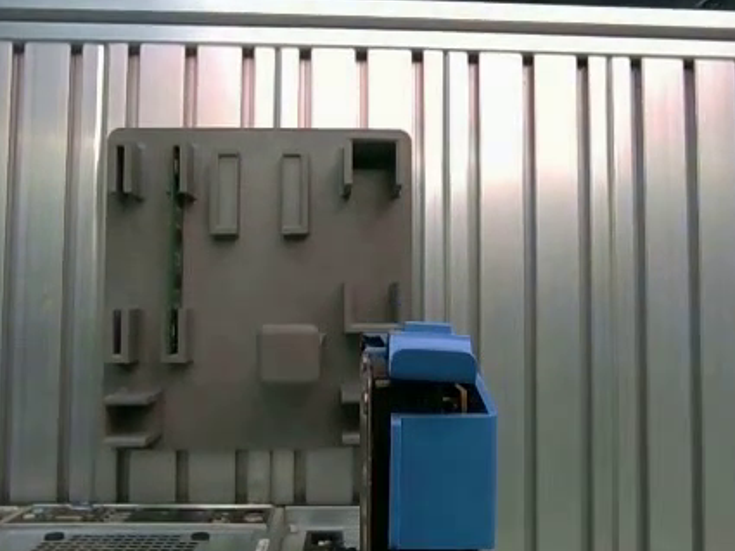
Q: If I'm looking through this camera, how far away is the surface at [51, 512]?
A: Approx. 0.424 meters.
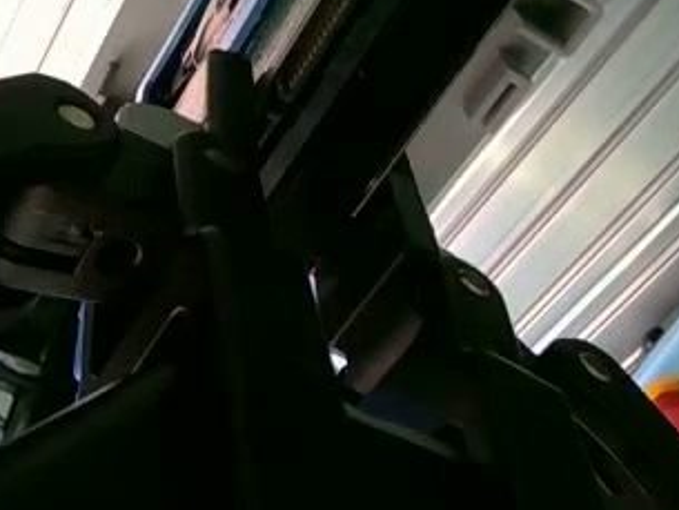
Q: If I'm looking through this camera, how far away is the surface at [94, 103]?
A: Approx. 0.112 meters.
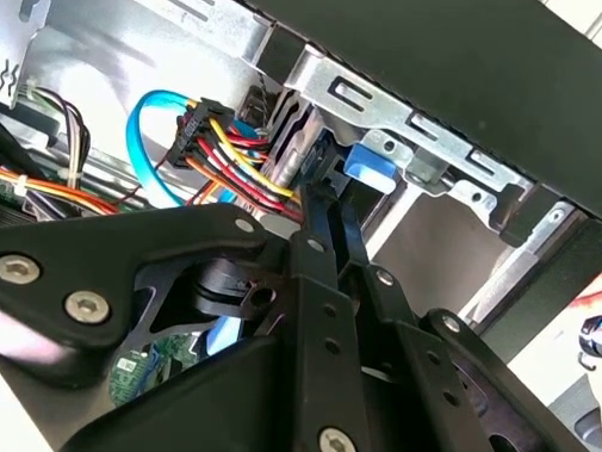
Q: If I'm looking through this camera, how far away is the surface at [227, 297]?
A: Approx. 0.111 meters.
